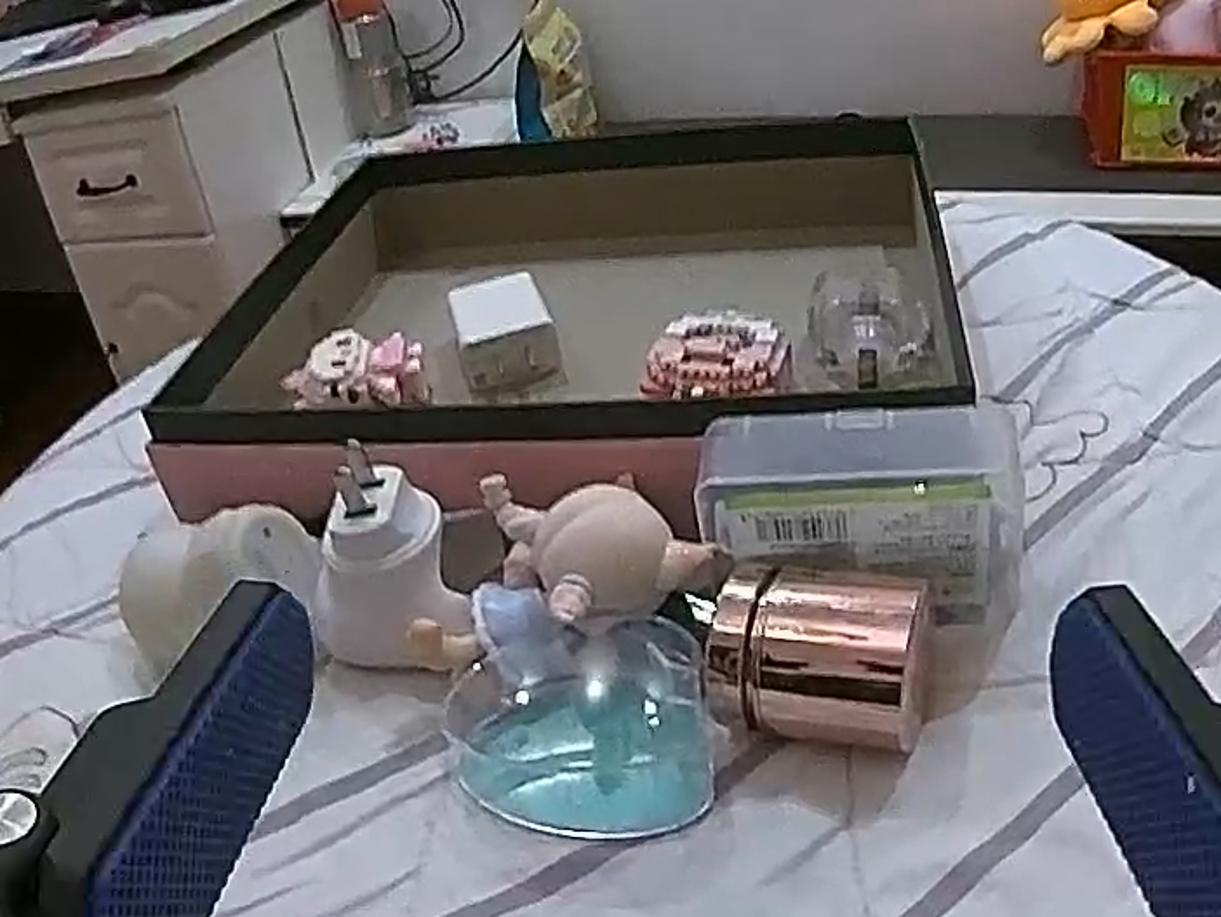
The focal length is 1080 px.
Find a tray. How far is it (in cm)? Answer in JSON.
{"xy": [524, 421], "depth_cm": 32.1}
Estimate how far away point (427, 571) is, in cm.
29.5
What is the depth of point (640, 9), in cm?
157.8
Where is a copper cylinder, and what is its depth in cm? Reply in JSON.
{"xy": [823, 660], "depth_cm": 25.0}
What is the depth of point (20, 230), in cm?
211.3
